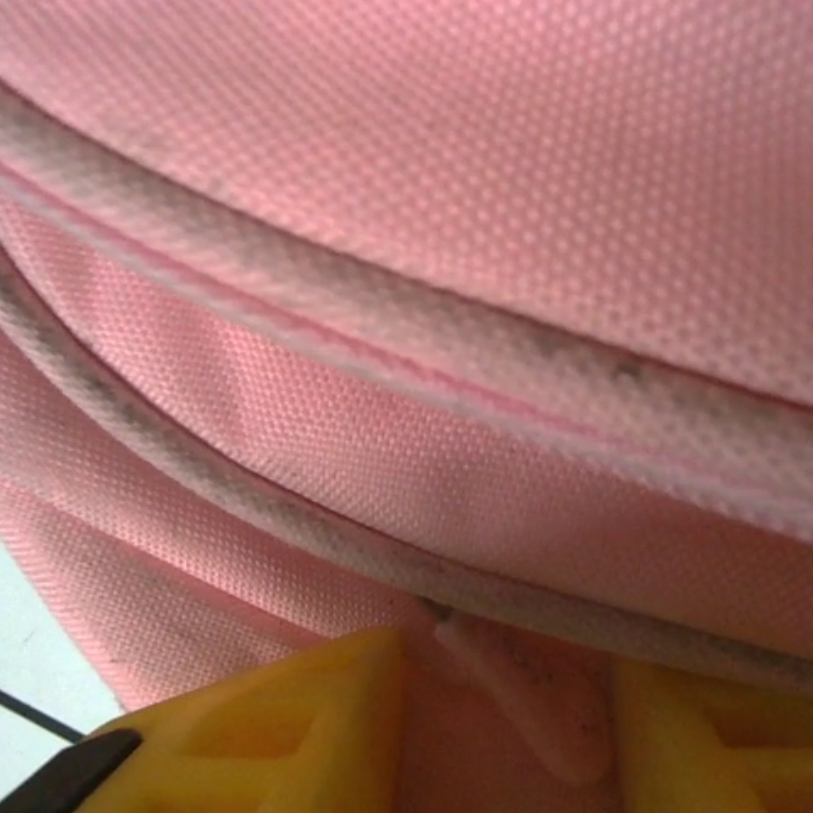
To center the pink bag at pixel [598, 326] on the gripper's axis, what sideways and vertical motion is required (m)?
Right 0.006 metres / up 0.055 metres.

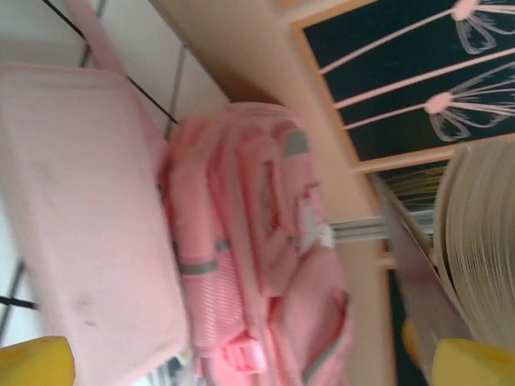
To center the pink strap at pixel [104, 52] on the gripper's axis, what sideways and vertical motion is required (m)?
Left 0.118 metres / up 0.066 metres.

